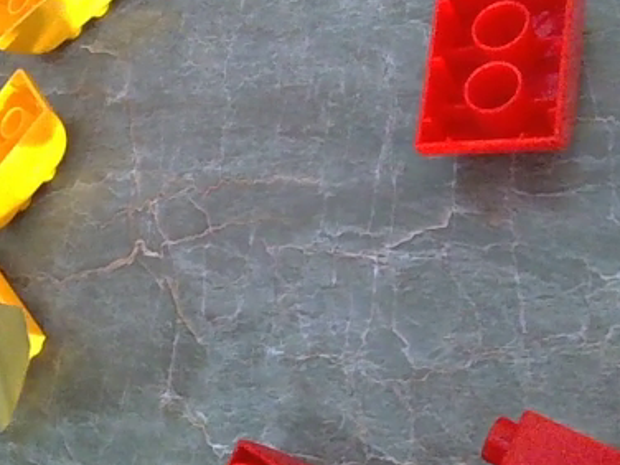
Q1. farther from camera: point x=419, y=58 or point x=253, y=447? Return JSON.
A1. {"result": "point x=419, y=58"}

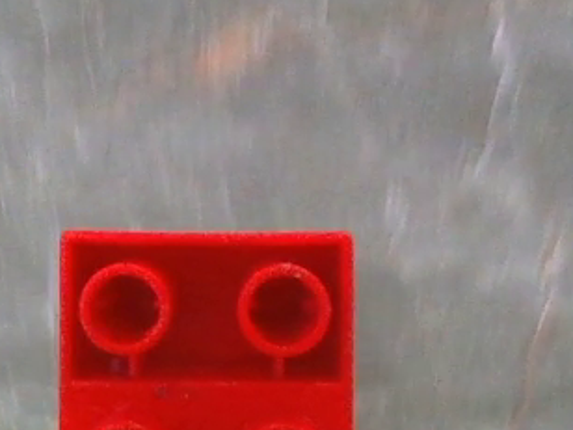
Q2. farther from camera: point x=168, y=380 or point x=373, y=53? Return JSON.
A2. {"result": "point x=373, y=53"}

